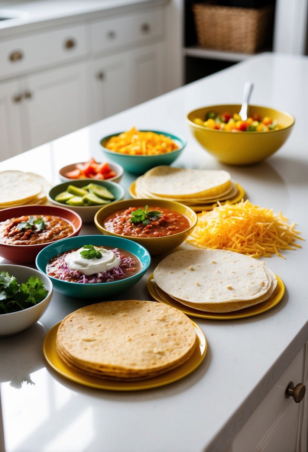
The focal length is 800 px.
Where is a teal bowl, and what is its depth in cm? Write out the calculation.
Location: (94, 286)
Endpoints: (37, 267), (149, 265)
Apparent size = √((149 - 37)² + (267 - 265)²) = 112 px
Actual size ≈ 17.2 cm
Depth = focal length × actual size / apparent size = 800 × 17.2 / 112 = 122.9 cm
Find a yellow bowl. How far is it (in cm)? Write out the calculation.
Location: (241, 140)
Endpoints: (193, 135), (288, 136)
Apparent size = √((288 - 193)² + (136 - 135)²) = 95 px
Actual size ≈ 20.2 cm
Depth = focal length × actual size / apparent size = 800 × 20.2 / 95 = 170.1 cm
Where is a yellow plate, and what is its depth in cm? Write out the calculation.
Location: (117, 384)
Endpoints: (49, 365), (197, 366)
Apparent size = √((197 - 49)² + (366 - 365)²) = 148 px
Actual size ≈ 19.7 cm
Depth = focal length × actual size / apparent size = 800 × 19.7 / 148 = 106.5 cm
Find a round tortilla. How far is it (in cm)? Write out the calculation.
Location: (126, 338)
Endpoints: (57, 339), (195, 336)
Apparent size = √((195 - 57)² + (339 - 336)²) = 138 px
Actual size ≈ 18.9 cm
Depth = focal length × actual size / apparent size = 800 × 18.9 / 138 = 109.6 cm
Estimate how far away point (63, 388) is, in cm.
106.0
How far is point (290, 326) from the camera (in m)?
1.177
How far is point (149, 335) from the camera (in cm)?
110.8
